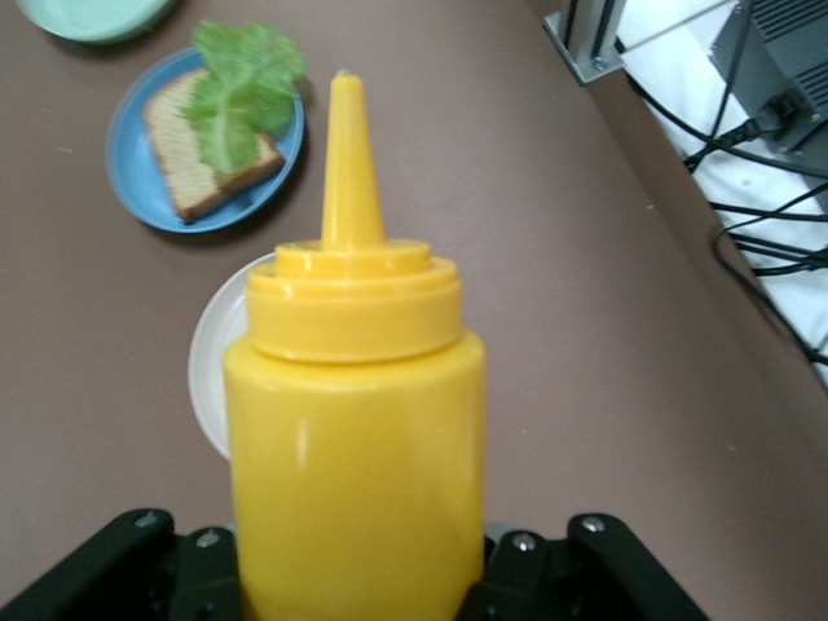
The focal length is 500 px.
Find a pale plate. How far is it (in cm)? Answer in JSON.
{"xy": [223, 322], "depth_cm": 44.0}
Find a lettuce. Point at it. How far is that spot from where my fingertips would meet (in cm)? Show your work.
Where the fingertips would meet: at (384, 494), depth ≈ 16.4 cm
Lettuce: at (242, 97), depth ≈ 45.0 cm
Ahead = object depth - fingertip depth = 45.0 - 16.4 = 28.6 cm
Right of the fingertips ≈ -14.7 cm
Down from the fingertips ≈ -25.4 cm
Straight-line distance = √(ahead² + right² + down²) = √(28.6² + (-14.7)² + (-25.4)²) = 41.0 cm
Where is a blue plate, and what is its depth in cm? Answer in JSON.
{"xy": [133, 168], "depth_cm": 47.7}
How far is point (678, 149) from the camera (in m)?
0.435
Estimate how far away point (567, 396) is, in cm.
41.0
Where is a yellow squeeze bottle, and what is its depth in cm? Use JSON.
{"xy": [355, 374], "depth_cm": 7.8}
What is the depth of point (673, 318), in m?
0.411
